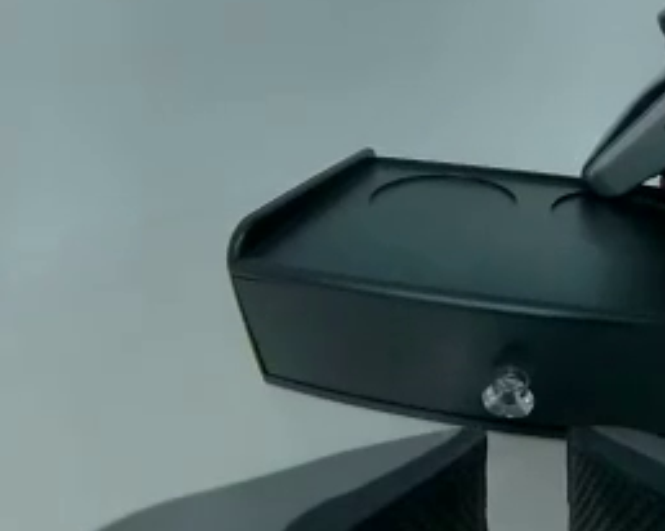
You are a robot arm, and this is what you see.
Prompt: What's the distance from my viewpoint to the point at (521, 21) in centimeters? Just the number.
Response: 35.6

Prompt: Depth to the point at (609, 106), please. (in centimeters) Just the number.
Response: 43.1

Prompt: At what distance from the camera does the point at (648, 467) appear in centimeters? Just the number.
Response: 6.3

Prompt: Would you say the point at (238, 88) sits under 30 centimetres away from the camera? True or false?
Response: False

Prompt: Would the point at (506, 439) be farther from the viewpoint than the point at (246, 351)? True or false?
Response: False

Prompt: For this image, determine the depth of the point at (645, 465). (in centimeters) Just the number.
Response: 6.4

